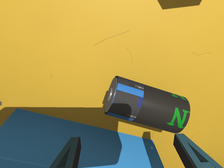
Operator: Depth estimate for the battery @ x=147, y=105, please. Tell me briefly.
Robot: Roughly 10.8 centimeters from the viewpoint.
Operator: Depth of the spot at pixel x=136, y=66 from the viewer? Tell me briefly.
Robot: About 12.5 centimeters from the camera.
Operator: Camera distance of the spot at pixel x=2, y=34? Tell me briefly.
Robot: The camera is 11.2 centimeters from the spot at pixel x=2, y=34.
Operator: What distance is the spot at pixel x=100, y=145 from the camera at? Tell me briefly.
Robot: Roughly 12.1 centimeters.
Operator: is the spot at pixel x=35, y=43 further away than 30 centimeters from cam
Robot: No.
